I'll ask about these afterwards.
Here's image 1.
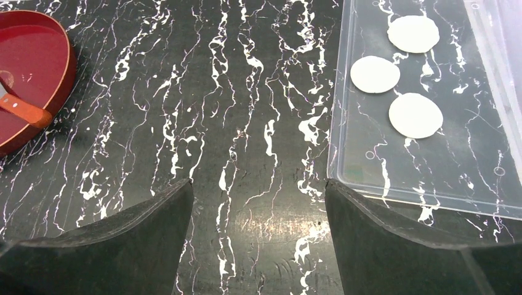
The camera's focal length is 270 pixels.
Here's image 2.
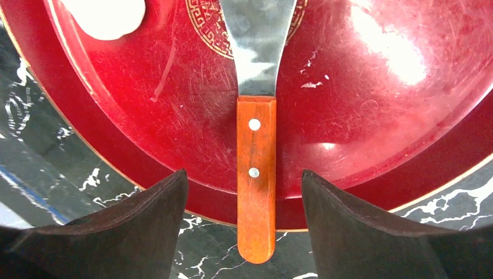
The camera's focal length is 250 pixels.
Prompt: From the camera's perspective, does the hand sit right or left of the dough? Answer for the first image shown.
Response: left

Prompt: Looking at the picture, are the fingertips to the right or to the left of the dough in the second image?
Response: right

